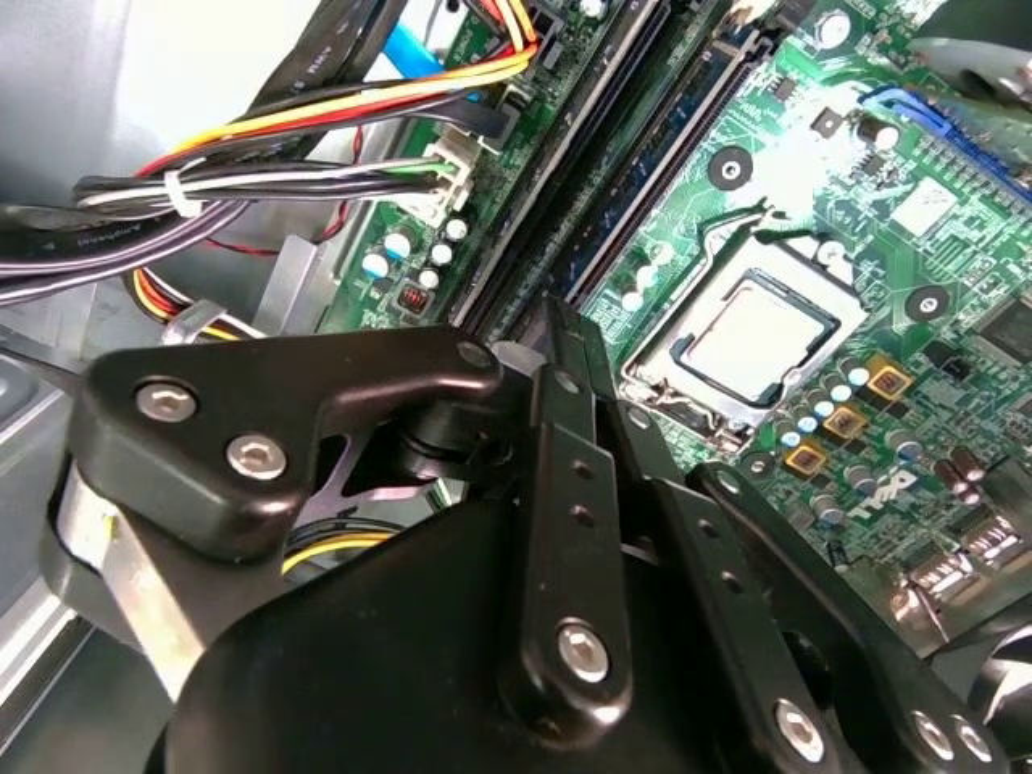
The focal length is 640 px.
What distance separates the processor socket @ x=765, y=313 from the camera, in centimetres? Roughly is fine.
Somewhere near 19 centimetres.
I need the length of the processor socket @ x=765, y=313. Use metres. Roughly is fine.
Around 0.07 metres, longest side.
